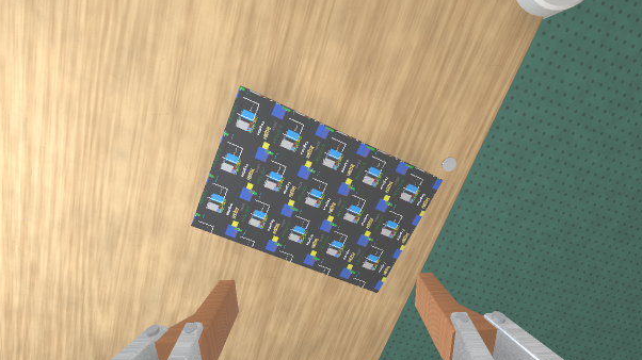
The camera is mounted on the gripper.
<question>Length of the straight line joining the coin at column 449, row 164 and the spot at column 556, row 146? Tell me briefly.</question>
<answer>Estimated: 44.8 in.</answer>
<question>camera to the spot at column 568, row 343 distance pls
Tell me briefly.</question>
<answer>Close to 52.2 in.</answer>
<question>What's the z-distance of the book at column 311, row 193 from the camera? Tell me briefly.</question>
<answer>11.2 in.</answer>
<question>Checking: how far is the coin at column 449, row 164 from my camera right now? Tell me briefly.</question>
<answer>Maybe 12.3 in.</answer>
